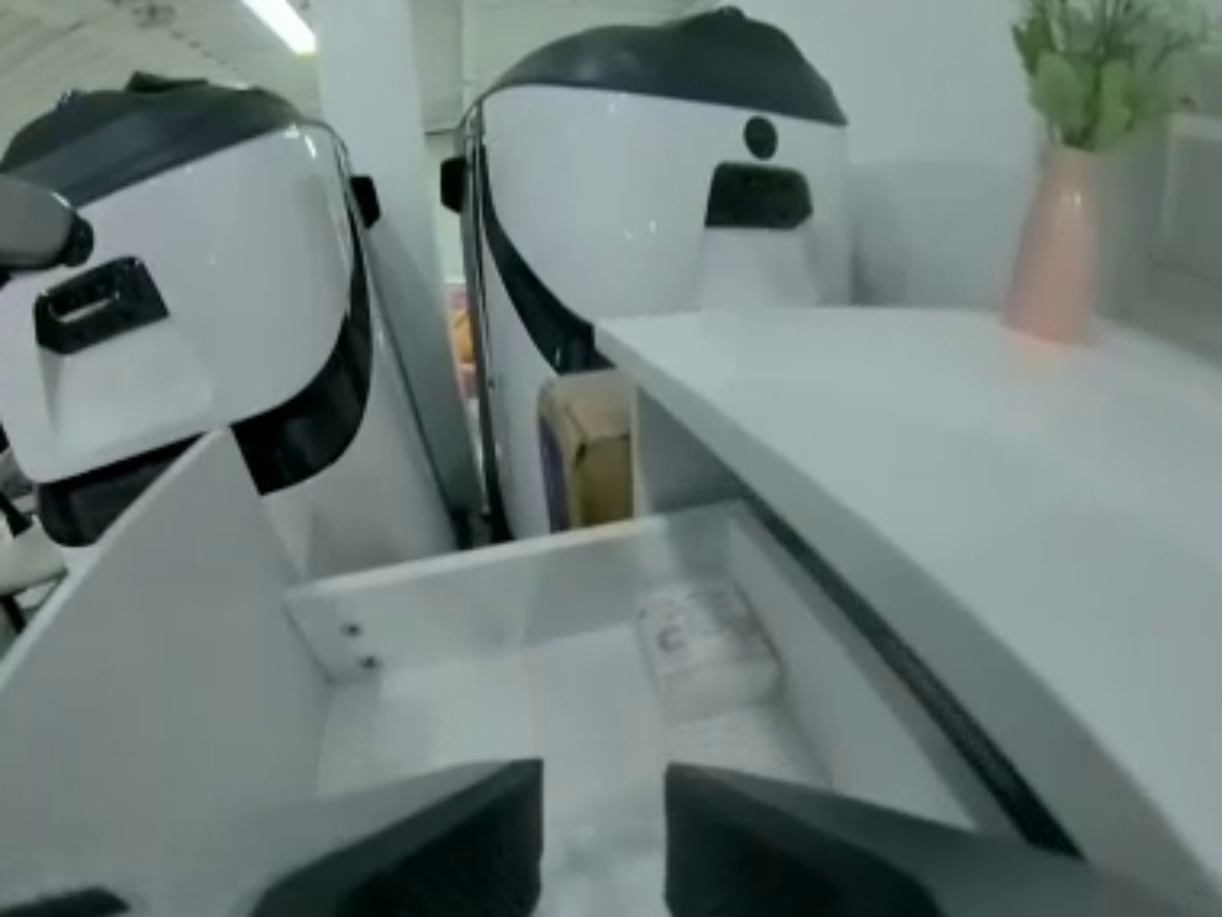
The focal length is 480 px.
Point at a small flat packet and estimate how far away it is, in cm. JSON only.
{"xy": [709, 648], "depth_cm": 26.3}
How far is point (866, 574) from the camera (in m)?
0.096
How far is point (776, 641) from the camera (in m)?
0.270
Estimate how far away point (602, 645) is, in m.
0.320
